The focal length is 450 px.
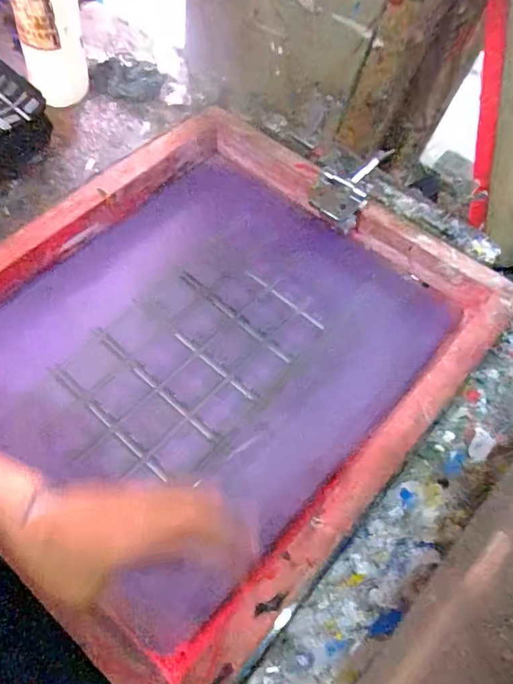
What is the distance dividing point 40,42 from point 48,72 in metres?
0.055

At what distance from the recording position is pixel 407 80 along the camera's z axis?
704mm

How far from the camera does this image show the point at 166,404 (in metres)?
0.461

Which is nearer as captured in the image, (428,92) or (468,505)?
(468,505)

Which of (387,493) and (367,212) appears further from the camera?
(367,212)

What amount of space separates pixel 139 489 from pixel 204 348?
170 mm

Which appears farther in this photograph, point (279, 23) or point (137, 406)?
point (279, 23)

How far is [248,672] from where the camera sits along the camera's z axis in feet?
1.156

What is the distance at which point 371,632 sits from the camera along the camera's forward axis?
38.8 cm

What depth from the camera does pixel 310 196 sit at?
59.6 cm

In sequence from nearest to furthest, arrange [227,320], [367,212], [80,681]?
[80,681], [227,320], [367,212]

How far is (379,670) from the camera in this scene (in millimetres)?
369

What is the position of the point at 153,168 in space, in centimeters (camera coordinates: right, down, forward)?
(-13.8, -21.6, 58.9)

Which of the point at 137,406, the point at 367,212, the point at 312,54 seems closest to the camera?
the point at 137,406

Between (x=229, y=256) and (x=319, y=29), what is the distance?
361 millimetres

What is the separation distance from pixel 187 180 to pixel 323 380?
1.029ft

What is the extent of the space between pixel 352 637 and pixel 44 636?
0.261m

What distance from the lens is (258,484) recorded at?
430 mm

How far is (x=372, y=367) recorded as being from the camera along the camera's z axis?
523 mm

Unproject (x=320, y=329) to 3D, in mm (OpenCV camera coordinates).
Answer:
(65, -8, 544)

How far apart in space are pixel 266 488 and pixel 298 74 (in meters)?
0.625

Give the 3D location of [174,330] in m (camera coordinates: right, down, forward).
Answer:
(-0.097, -0.009, 0.504)

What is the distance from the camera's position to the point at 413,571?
1.388ft
